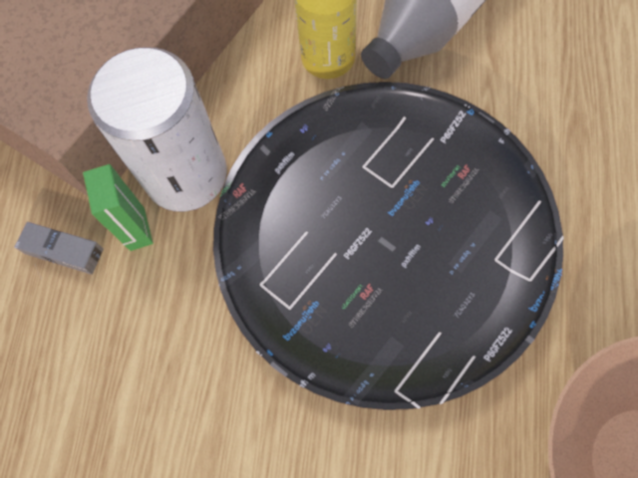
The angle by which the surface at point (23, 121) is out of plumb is 90°.
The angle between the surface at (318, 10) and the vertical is 0°.
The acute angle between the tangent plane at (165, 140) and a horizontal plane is 90°.
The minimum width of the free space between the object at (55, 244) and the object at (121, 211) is 0.7 inches.
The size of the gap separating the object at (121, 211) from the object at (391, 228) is 2.0 inches.
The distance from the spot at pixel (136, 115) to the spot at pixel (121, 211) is 2.8 inches.
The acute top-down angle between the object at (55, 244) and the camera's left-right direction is 17°.
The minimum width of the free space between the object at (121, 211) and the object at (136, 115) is 0.3 inches.
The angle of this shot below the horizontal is 70°.
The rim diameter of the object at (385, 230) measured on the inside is 9.5 inches.
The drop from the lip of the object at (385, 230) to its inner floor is 0.7 inches.
